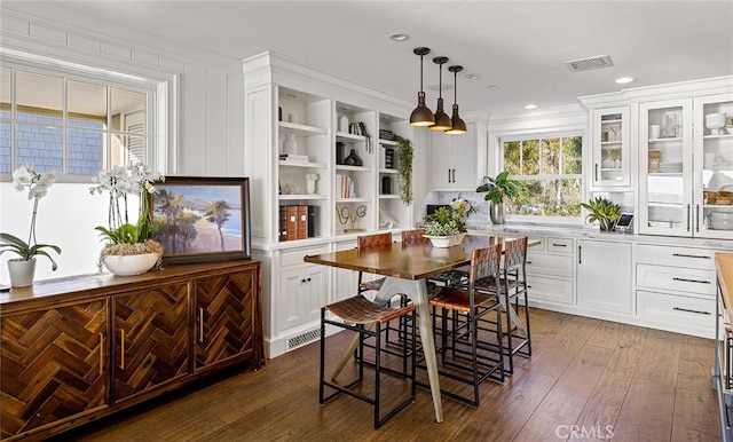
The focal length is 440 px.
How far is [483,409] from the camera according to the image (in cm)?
275

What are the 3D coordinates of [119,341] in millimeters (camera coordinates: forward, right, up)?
(2521, -1429, -700)

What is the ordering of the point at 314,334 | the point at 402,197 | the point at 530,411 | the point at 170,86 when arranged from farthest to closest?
the point at 402,197 → the point at 314,334 → the point at 170,86 → the point at 530,411

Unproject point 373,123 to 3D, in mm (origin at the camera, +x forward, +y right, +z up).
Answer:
(4746, 81, 1067)

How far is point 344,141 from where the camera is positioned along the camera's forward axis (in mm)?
4738

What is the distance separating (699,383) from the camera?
3.10 meters

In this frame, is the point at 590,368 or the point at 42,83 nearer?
the point at 42,83

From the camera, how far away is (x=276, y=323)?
366 cm

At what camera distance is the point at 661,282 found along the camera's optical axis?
430cm

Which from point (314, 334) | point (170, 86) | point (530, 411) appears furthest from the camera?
point (314, 334)

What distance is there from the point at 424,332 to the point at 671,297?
120 inches

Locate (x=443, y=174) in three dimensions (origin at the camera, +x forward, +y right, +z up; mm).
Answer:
(6156, 1093, 656)

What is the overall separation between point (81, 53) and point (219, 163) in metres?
1.16

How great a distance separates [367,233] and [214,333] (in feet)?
6.86

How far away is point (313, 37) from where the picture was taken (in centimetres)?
311

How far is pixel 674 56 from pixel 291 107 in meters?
3.28

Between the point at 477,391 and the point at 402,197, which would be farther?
the point at 402,197

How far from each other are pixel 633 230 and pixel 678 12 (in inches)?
103

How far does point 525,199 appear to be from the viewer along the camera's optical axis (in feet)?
19.6

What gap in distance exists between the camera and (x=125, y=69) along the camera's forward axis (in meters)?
3.02

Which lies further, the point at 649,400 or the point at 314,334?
the point at 314,334

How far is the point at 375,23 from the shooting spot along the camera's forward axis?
2842 mm

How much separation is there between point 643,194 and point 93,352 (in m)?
5.02
